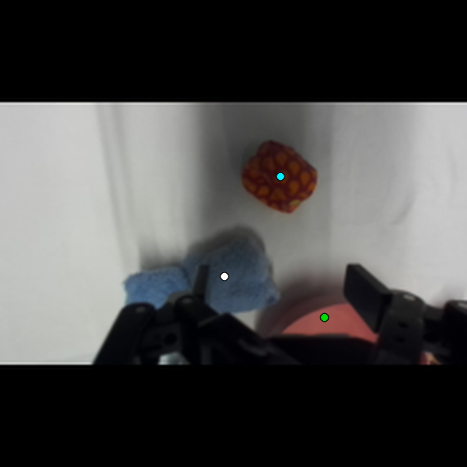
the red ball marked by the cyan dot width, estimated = 6.4 cm.
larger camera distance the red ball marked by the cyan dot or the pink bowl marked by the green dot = The pink bowl.
